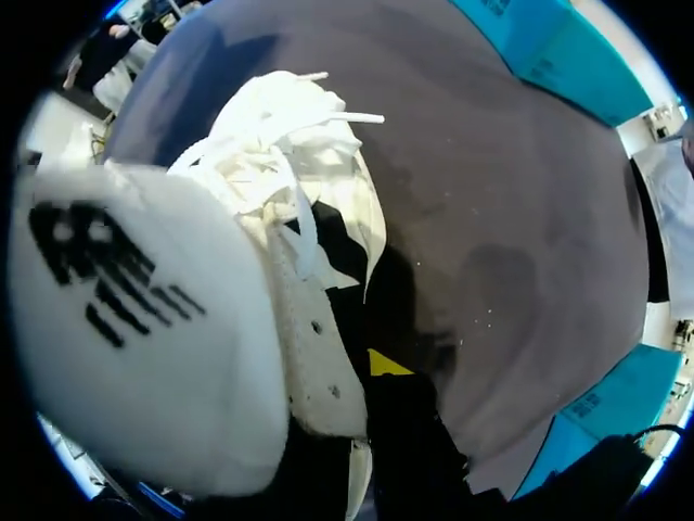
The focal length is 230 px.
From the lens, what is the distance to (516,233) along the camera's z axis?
6.06 inches

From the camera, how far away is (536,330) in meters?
0.154

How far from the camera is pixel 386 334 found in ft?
0.507

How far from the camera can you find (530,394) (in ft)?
0.504

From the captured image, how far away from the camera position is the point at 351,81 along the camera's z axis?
0.154 m

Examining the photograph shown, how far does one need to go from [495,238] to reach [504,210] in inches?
1.05

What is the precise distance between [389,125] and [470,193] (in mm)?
82

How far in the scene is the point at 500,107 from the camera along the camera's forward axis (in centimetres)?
15.3

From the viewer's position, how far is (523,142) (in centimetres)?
15.3

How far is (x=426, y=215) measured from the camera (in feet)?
0.504

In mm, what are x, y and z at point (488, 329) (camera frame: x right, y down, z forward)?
(99, 49, 154)

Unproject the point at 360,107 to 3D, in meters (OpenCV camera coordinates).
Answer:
(-0.001, -0.129, 0.153)

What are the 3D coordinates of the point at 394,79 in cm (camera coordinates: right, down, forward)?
(2.9, -16.8, 15.3)

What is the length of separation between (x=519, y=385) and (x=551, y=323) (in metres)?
0.065

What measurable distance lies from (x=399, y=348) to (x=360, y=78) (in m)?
0.229

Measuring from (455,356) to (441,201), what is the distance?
0.117 metres

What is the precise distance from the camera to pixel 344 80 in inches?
6.04

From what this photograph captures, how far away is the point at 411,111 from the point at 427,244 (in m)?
0.113
